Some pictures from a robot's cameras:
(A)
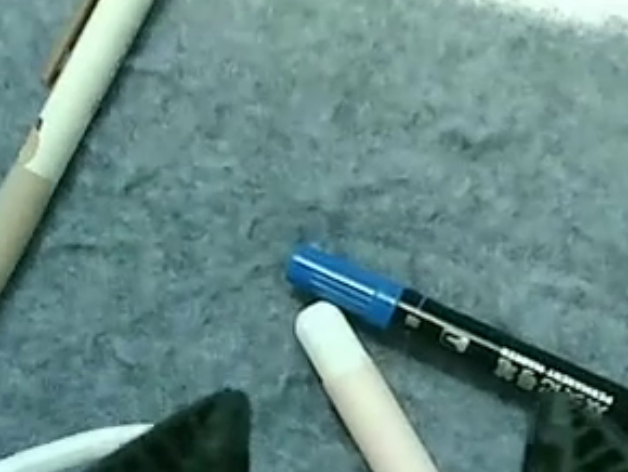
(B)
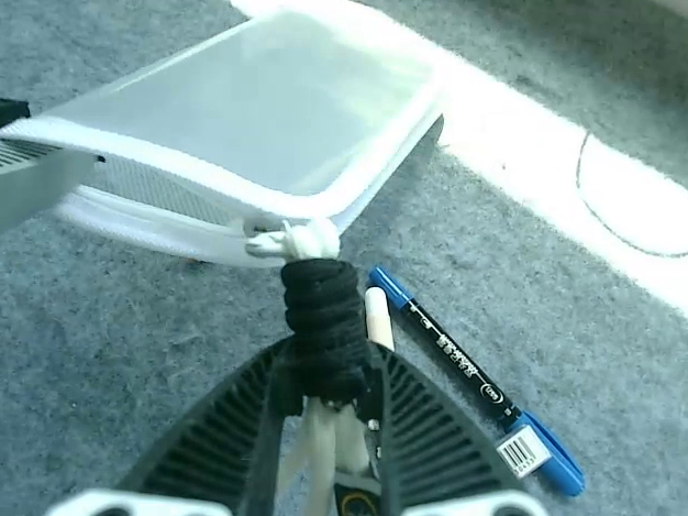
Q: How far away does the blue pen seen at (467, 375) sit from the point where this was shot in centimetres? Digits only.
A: 23
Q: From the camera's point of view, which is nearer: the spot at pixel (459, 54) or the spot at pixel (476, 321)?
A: spot at pixel (476, 321)
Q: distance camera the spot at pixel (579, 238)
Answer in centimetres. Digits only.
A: 28
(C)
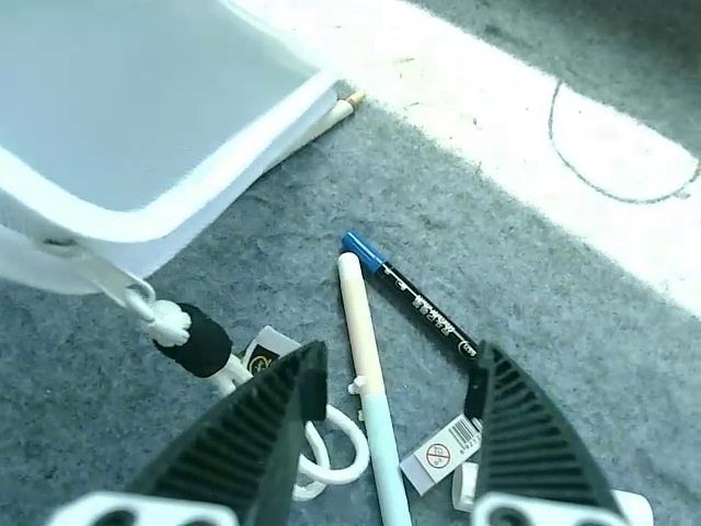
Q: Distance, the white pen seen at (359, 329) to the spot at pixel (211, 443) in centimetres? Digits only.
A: 15
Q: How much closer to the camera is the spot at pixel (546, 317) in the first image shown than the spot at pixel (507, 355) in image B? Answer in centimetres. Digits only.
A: 4
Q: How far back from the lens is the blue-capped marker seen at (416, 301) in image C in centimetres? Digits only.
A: 24
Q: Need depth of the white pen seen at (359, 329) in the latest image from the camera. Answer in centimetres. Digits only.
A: 23
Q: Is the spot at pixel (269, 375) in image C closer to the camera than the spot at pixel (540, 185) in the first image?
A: yep
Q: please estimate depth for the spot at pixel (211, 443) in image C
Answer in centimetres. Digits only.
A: 9
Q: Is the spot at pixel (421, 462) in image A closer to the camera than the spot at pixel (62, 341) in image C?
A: yep
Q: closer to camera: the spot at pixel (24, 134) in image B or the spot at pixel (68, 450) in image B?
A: spot at pixel (24, 134) in image B
